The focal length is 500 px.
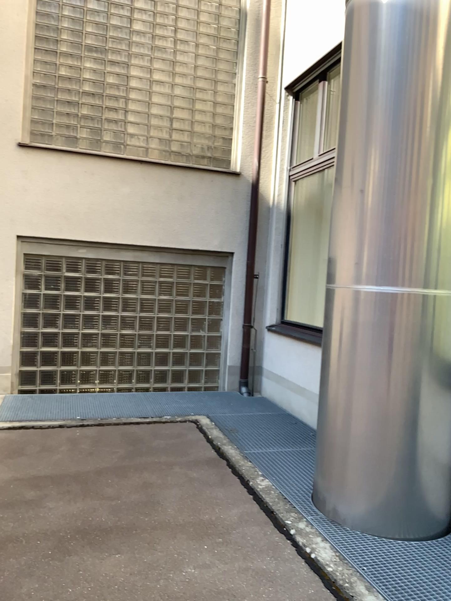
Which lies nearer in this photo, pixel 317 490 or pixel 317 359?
pixel 317 490

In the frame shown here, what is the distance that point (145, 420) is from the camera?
4598mm

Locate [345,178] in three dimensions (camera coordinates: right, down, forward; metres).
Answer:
(0.67, -0.68, 2.85)

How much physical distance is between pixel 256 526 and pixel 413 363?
1.23 m

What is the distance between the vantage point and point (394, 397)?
105 inches

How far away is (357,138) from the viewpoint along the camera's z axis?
275 centimetres

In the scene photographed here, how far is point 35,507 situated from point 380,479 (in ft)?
6.40

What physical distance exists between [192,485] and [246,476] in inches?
15.3

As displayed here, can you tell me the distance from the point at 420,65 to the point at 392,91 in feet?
0.57

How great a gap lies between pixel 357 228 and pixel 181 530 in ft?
6.22

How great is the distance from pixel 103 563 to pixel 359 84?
2783 millimetres

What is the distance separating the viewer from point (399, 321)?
105 inches

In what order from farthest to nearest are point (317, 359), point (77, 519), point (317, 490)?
point (317, 359) > point (317, 490) > point (77, 519)

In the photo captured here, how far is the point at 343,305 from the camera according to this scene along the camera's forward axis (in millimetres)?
2814

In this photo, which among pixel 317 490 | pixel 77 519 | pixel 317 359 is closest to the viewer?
pixel 77 519

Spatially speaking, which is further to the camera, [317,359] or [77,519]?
[317,359]

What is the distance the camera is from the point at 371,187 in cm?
270

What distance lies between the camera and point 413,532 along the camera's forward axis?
2680 millimetres

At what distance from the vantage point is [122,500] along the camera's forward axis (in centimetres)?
304

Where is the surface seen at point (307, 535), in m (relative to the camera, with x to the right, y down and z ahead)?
(0.43, 1.24, 2.65)

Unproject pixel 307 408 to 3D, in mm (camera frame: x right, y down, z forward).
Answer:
(794, 1073, 4930)

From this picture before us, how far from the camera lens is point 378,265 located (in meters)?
2.70
